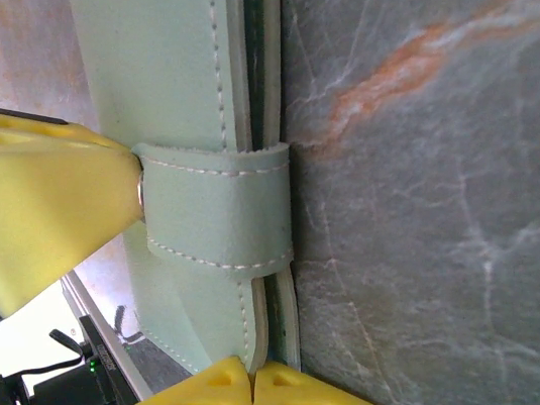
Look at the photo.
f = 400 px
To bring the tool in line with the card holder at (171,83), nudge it left.
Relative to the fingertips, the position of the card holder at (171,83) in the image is higher.
